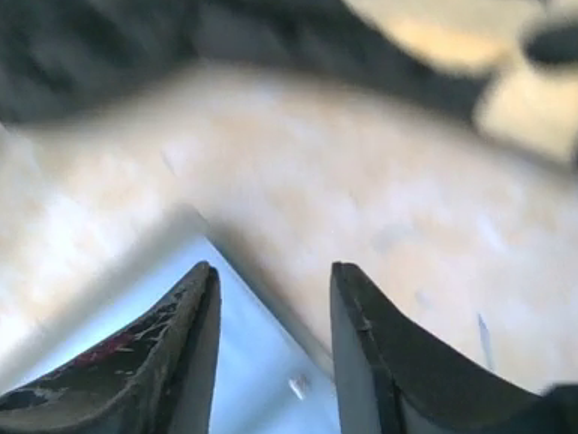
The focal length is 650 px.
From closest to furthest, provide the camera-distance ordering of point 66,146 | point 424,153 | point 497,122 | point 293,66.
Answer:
1. point 497,122
2. point 293,66
3. point 424,153
4. point 66,146

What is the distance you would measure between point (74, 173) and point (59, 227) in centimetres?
2.6

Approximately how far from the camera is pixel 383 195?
0.269 metres

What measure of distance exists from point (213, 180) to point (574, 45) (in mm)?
151

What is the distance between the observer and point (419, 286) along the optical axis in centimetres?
25.4

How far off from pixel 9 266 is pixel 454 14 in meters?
0.206

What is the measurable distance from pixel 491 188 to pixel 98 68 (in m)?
0.164

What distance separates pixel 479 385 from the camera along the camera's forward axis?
8.1cm

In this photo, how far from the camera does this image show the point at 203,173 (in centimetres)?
28.2

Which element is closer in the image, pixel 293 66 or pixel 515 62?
pixel 515 62

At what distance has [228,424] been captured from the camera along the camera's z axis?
0.765 feet

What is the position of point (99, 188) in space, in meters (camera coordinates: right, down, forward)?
(-0.083, -0.013, 0.286)

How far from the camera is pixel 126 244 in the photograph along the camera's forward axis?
0.903ft

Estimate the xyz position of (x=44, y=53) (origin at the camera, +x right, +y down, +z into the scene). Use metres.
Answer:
(-0.093, -0.062, 0.244)

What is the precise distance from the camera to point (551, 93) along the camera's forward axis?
0.210 meters

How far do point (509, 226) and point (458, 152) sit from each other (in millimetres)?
37

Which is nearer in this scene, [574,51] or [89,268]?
[574,51]

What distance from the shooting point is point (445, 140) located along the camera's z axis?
0.274 meters

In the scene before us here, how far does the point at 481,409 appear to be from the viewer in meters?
0.071

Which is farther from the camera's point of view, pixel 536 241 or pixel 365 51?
pixel 536 241

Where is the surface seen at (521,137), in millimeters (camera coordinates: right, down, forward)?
(82, -28, 227)

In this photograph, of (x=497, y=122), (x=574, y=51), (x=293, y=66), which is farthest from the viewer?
(x=293, y=66)

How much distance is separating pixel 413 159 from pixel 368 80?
48 millimetres
